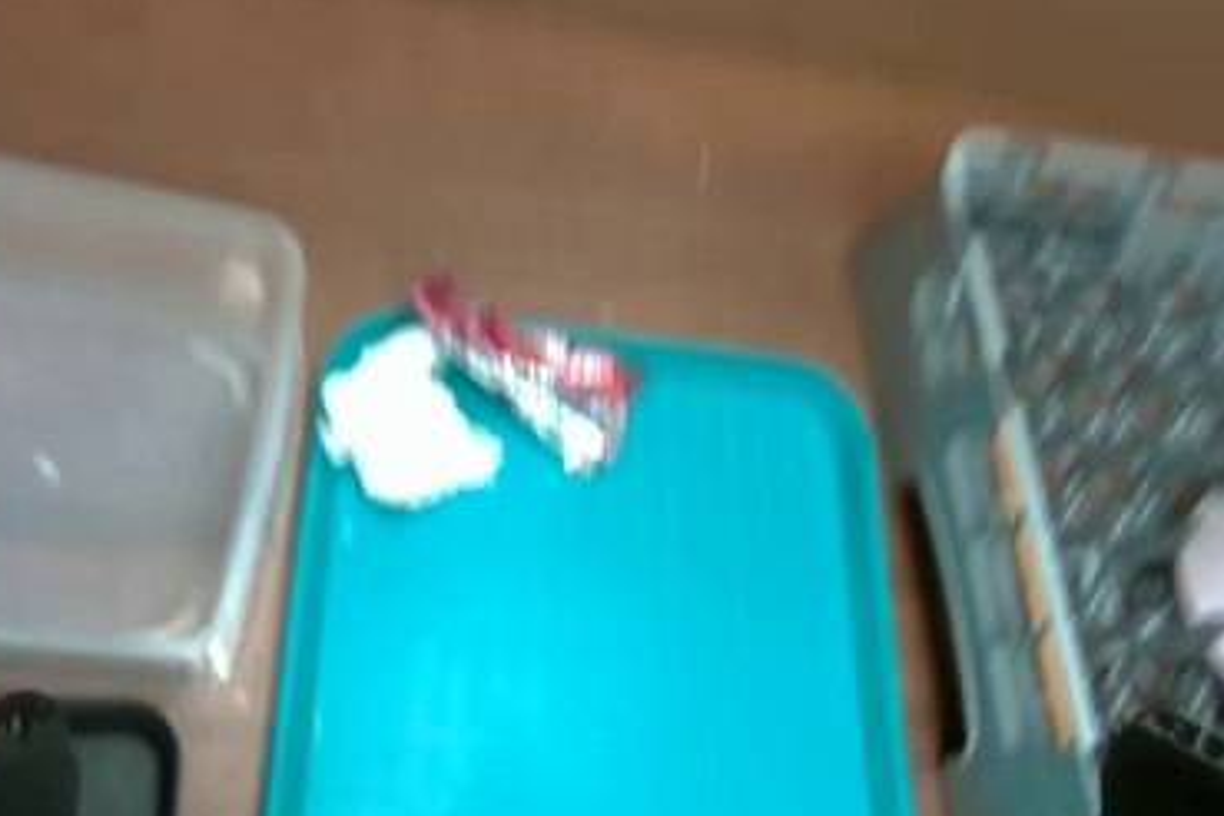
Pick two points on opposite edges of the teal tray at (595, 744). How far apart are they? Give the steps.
True span ~ 30.5 cm
Edges: (286, 648), (893, 648)
Span in pixels = 893 - 286 = 607 px
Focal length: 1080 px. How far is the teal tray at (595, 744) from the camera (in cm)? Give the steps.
Depth = focal length * true span / span in pixels = 1080 * 30.5 / 607 = 54.3 cm
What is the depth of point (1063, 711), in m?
0.487
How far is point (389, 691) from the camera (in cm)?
49.2
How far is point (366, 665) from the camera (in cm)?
49.4
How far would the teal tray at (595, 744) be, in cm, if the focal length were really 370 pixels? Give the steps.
Depth = focal length * true span / span in pixels = 370 * 30.5 / 607 = 18.6 cm
